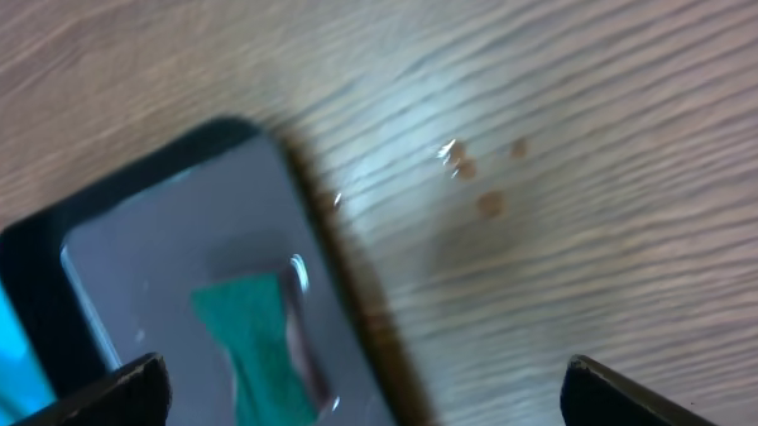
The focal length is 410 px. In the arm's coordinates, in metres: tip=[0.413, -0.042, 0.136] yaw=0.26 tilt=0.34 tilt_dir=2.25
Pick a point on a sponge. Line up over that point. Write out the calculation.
Sponge: pixel (239, 311)
Spot straight below the gripper: (399, 258)
Offset right in the image ~ -0.088 m
Offset up in the image ~ -0.029 m
Image right, in the arm's axes = (cos(yaw), sin(yaw)) = (cos(0.26), sin(0.26)) = (0.966, 0.257)
Image up, in the arm's axes = (-sin(yaw), cos(yaw)) = (-0.257, 0.966)
Move = offset right * image right + offset up * image up = -0.088 * (0.966, 0.257) + (-0.029) * (-0.257, 0.966) = (-0.078, -0.051) m
Goal = tip + move = (0.413, -0.042) + (-0.078, -0.051) = (0.335, -0.093) m
Distance to move = sqrt((-0.078)**2 + (-0.051)**2) = 0.093 m
Lined up before moving (within 0.02 m)? 0.093 >= 0.02, so no
